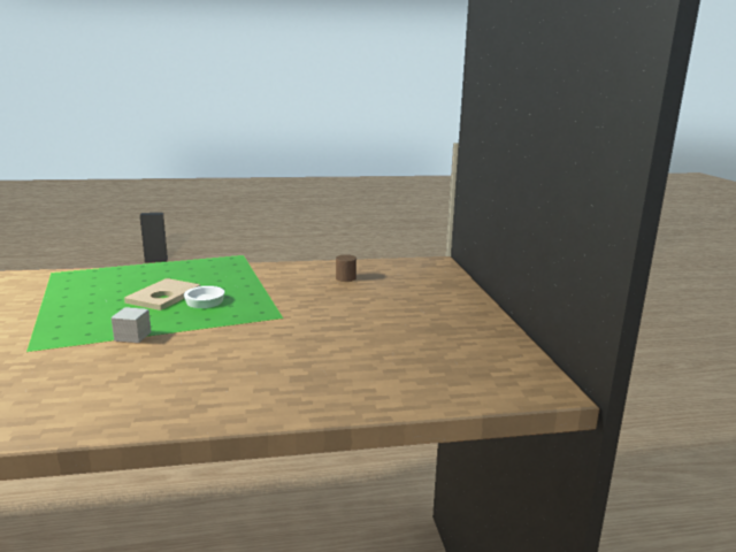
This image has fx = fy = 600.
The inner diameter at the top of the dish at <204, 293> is 4.9 cm.
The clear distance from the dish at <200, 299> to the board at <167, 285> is 0.8 cm.
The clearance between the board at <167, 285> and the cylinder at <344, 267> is 22.1 cm.
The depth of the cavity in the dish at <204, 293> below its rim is 1.1 cm.
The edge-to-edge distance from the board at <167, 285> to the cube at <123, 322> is 7.3 cm.
